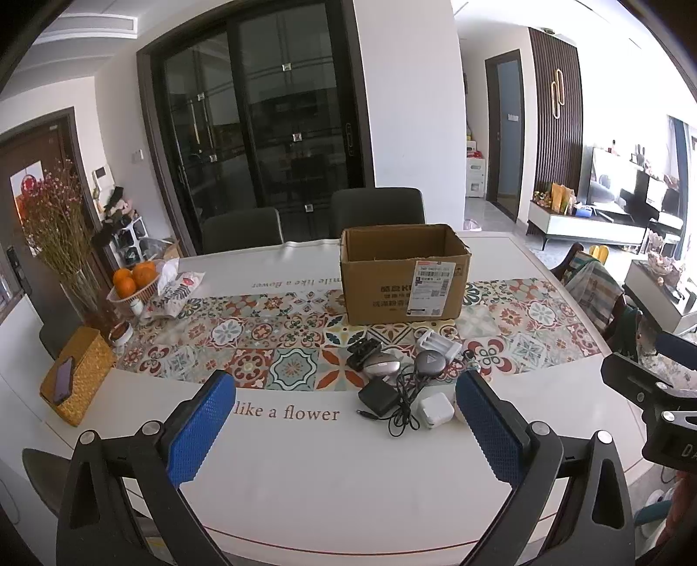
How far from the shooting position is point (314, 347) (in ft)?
1.696

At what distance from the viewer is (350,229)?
0.571m

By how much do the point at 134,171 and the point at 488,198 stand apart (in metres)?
4.247

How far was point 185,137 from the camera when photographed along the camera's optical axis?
1.488 metres

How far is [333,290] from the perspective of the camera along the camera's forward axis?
663mm

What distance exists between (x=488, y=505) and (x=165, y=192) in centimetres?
232.8

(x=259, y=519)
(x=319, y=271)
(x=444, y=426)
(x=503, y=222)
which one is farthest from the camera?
(x=503, y=222)

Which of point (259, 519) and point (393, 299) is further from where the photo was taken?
point (393, 299)

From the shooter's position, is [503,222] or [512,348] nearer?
[512,348]

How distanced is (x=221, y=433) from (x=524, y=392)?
20.38 inches

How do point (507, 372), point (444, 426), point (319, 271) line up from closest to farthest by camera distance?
1. point (444, 426)
2. point (507, 372)
3. point (319, 271)

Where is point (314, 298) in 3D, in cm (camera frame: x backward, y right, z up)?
(-64.5, -7.6, -0.5)

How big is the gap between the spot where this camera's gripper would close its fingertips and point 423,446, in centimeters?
29.2

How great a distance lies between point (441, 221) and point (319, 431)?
5.394 feet

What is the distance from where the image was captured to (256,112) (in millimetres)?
1383

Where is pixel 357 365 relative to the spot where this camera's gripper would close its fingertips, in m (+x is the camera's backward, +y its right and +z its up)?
(-0.317, 0.021, -0.083)

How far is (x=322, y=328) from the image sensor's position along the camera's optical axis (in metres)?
0.558

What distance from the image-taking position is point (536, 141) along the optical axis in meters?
1.807

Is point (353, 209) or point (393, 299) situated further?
point (353, 209)

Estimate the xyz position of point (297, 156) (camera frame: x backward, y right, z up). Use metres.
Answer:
(-1.580, -0.317, 0.925)

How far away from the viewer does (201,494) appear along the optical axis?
0.279 metres

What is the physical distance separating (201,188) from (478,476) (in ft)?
7.414

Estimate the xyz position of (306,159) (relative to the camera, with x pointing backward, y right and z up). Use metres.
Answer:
(-1.590, -0.256, 0.903)

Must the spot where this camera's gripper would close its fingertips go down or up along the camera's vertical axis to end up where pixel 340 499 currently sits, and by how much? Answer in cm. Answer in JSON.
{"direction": "down", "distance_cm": 23.6}

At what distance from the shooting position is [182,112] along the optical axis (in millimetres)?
1357

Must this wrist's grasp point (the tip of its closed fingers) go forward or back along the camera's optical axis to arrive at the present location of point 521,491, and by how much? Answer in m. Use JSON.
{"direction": "back", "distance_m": 0.088}

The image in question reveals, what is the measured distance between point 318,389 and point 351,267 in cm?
21.6
